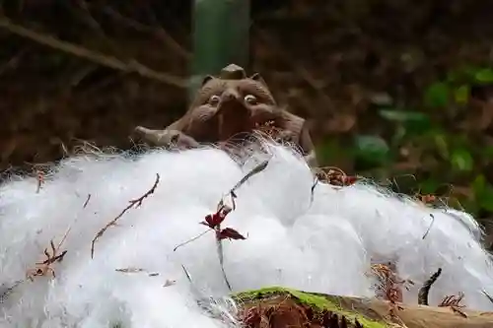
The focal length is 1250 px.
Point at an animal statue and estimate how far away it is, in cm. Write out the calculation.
Pixel: (232, 115)
Opposite edges: (135, 129), (301, 117)
Size in pixels = √((301 - 135)² + (129 - 117)²) = 166 px
Actual size ≈ 15.6 cm
Depth = focal length × actual size / size in pixels = 1250 × 15.6 / 166 = 117.5 cm
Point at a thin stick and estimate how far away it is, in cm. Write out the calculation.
Pixel: (123, 211)
Opposite edges: (91, 245), (159, 178)
Size in pixels = √((159 - 91)² + (245 - 178)²) = 95 px
Actual size ≈ 7.5 cm
Depth = focal length × actual size / size in pixels = 1250 × 7.5 / 95 = 98.7 cm
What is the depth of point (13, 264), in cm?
98.4
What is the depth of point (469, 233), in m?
1.11
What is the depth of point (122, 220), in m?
0.98
